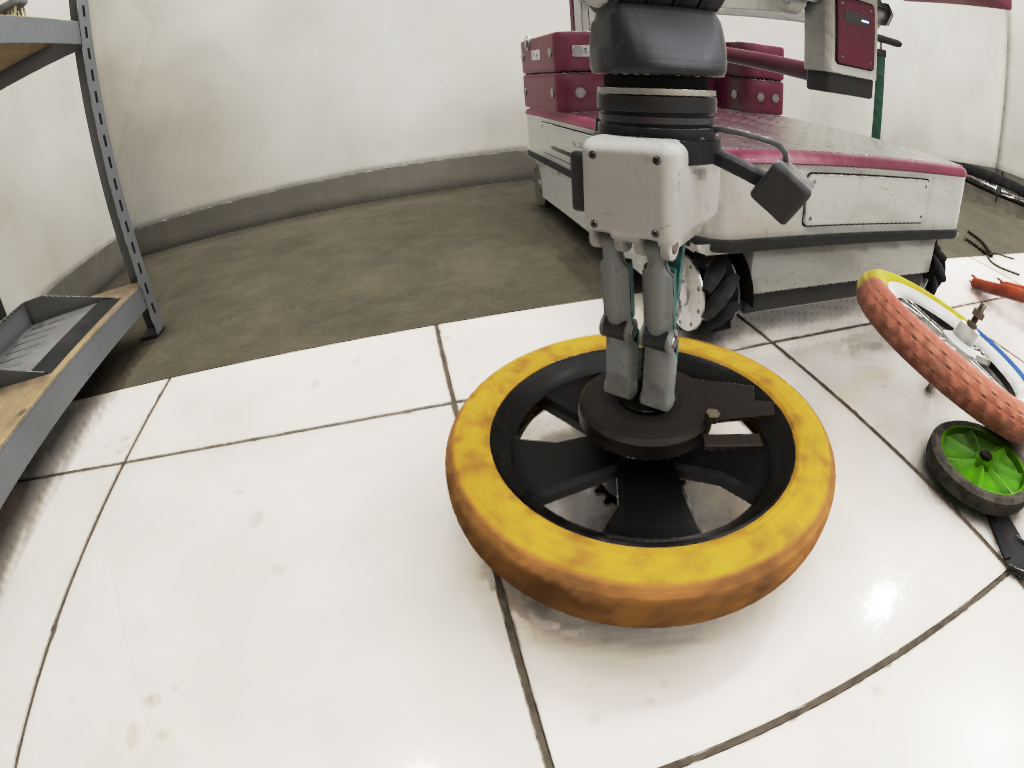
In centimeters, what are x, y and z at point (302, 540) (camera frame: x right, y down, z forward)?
(-17.3, 12.9, 40.3)

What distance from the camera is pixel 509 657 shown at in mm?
310

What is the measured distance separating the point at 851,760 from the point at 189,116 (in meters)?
1.765

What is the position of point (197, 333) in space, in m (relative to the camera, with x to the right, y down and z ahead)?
(-0.524, -0.084, 0.777)

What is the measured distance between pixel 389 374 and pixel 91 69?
0.703 meters

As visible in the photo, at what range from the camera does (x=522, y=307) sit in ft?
2.430

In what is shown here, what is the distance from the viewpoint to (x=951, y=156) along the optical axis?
176.5cm

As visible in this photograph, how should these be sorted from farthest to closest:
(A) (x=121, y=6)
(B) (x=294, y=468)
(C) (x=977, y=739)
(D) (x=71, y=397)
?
1. (A) (x=121, y=6)
2. (D) (x=71, y=397)
3. (B) (x=294, y=468)
4. (C) (x=977, y=739)

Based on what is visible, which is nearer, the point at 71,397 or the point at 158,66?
the point at 71,397

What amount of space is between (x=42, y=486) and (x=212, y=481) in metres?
0.276

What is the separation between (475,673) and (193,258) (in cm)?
131.0

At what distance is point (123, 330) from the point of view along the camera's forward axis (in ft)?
2.190

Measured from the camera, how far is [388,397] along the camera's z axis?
57.3cm

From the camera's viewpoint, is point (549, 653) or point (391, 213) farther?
point (391, 213)

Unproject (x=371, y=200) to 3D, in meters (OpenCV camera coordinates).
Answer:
(-0.406, -0.531, 1.439)

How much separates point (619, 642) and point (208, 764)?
0.281m

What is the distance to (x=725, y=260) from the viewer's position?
1.920 ft

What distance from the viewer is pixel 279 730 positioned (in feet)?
0.863

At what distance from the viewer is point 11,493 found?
0.451 m

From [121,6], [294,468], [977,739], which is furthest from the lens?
[121,6]

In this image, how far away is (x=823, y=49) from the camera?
48.3 cm

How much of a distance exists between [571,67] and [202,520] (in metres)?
0.899

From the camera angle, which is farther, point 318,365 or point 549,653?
point 318,365
